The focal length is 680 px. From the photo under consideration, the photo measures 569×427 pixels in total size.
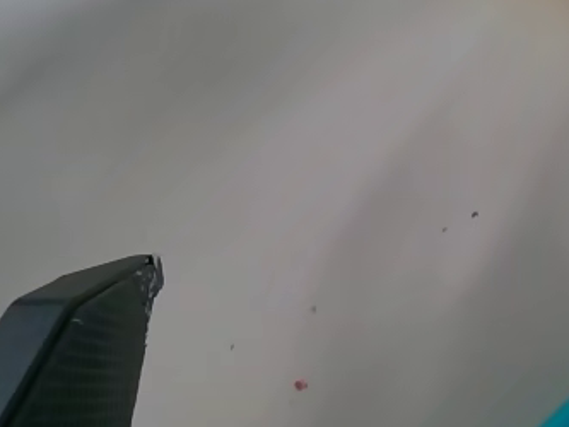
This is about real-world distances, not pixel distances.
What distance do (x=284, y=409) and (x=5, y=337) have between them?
0.357 feet

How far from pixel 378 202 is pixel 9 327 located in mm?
150

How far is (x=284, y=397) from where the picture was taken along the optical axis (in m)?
0.17

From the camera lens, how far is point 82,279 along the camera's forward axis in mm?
89

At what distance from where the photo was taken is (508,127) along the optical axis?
222mm

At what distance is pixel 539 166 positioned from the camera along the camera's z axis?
209mm

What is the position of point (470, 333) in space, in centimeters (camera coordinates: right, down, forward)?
(5.0, 3.2, 17.5)

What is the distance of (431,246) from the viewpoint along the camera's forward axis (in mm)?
197

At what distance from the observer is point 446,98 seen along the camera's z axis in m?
0.24

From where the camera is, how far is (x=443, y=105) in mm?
234

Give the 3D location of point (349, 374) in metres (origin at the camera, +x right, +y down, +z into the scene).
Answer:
(0.017, 0.042, 0.174)

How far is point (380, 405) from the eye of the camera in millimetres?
167

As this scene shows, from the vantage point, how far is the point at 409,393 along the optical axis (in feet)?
0.55

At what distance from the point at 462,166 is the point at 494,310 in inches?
2.17

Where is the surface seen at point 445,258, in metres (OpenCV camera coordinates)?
(0.047, 0.013, 0.193)

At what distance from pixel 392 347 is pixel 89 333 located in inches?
4.46

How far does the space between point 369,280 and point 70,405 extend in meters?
0.13

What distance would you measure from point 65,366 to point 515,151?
0.583 feet
